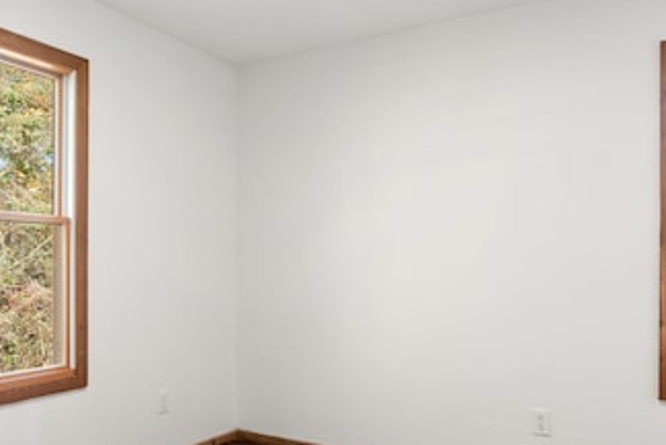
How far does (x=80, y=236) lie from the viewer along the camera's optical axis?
10.1 ft

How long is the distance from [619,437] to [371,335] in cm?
147

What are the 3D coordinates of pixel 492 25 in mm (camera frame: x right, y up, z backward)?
(896, 1103, -3572)

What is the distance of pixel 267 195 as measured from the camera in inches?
167

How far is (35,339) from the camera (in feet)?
9.64

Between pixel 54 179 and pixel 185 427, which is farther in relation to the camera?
pixel 185 427

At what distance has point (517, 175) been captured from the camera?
343 cm

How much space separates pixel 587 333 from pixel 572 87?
1.31 metres

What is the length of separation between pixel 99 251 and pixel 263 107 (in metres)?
1.68

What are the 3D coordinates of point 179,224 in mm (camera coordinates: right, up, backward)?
(-1012, -23, -3816)

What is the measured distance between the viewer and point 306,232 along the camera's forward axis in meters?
4.08

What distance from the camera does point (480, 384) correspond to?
134 inches

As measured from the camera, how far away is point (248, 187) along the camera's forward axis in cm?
434

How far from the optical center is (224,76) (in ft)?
14.2

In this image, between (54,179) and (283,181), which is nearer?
(54,179)

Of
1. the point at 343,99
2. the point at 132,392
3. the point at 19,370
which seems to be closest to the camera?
the point at 19,370

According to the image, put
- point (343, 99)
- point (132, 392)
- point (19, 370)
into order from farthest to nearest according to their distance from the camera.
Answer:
1. point (343, 99)
2. point (132, 392)
3. point (19, 370)

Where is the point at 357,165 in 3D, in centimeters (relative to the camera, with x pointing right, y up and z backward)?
(15, 36, -393)

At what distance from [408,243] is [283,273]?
0.95 metres

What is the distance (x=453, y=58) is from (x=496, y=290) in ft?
4.55

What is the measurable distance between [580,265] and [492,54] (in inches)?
50.8

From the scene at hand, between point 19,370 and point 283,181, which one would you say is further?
point 283,181

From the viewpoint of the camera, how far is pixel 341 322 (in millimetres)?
3892
